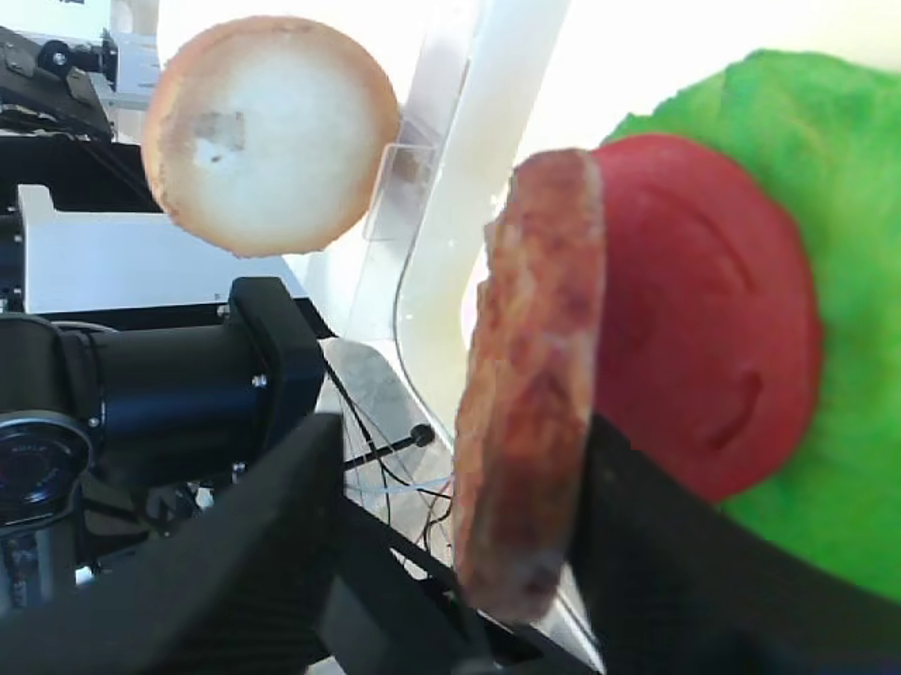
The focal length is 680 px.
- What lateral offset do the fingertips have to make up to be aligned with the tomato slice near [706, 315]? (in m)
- right 0.052 m
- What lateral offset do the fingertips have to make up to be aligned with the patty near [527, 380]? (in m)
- right 0.011 m
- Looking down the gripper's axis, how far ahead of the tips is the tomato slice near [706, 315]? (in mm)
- 27 mm
